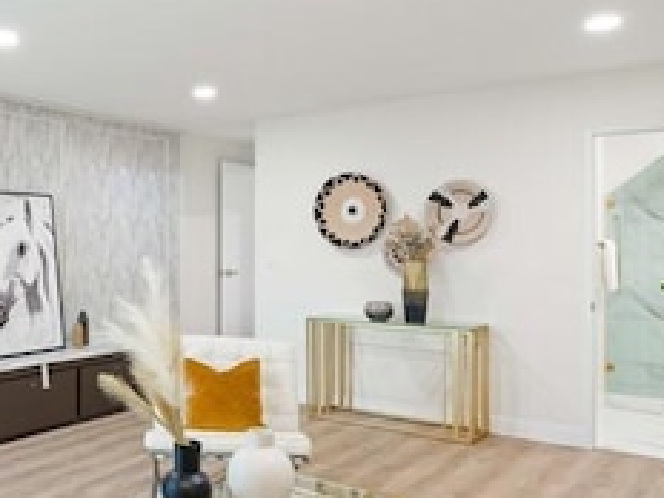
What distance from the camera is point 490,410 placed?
5422mm

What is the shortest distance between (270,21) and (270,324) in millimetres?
3182

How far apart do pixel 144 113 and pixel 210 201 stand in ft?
5.60

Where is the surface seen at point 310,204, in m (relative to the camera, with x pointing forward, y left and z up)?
(6.05, 0.24, 0.36)

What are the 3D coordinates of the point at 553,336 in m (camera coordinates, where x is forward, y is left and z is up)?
(5.31, -1.33, -0.57)

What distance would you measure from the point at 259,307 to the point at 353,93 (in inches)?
78.0

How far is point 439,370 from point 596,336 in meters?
1.00

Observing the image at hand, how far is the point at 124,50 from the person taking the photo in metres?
3.82

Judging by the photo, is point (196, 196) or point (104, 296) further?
point (196, 196)

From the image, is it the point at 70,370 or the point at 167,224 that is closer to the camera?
the point at 70,370

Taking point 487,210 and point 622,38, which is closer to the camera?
point 622,38

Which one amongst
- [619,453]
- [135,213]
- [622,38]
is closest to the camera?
[622,38]

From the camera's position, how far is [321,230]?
5967mm

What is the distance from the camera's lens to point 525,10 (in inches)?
145

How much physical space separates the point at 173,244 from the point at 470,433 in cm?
305

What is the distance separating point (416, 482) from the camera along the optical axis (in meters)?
4.18

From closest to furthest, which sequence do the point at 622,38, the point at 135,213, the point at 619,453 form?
the point at 622,38 → the point at 619,453 → the point at 135,213

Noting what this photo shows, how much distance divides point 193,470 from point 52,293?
3.49m

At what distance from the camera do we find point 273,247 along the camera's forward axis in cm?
620

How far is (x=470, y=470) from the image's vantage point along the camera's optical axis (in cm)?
447

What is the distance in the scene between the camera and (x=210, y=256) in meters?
7.19

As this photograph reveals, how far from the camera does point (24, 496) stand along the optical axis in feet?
11.1

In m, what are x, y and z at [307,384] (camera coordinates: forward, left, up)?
(5.84, 0.25, -1.06)
